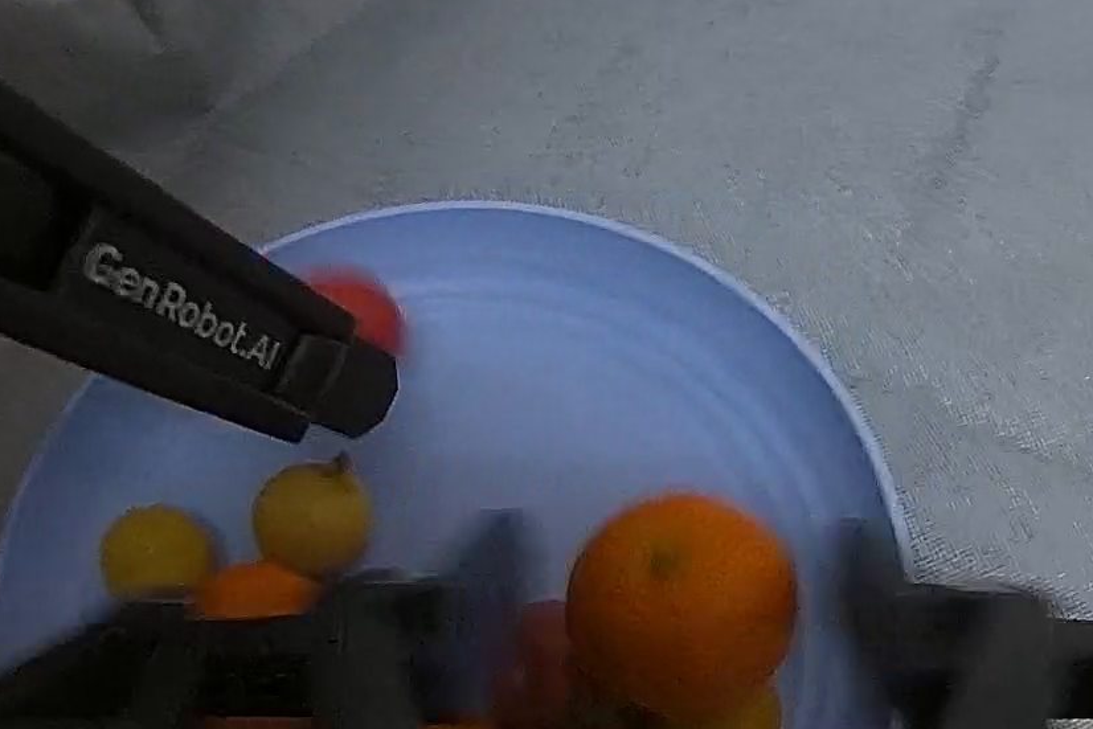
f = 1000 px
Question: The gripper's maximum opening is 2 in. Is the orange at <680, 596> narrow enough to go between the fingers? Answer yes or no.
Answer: Yes.

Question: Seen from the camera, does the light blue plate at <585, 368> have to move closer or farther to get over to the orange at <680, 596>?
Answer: Closer.

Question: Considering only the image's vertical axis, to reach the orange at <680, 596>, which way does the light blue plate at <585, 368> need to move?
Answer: Down.

